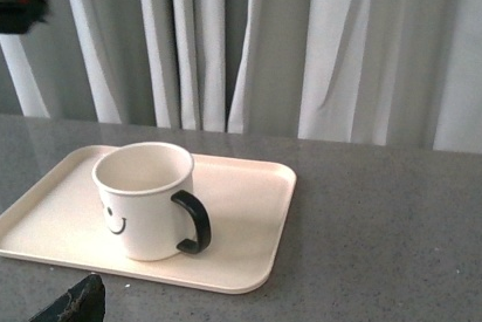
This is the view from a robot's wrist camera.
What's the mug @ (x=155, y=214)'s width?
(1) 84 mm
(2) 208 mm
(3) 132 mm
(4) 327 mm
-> 1
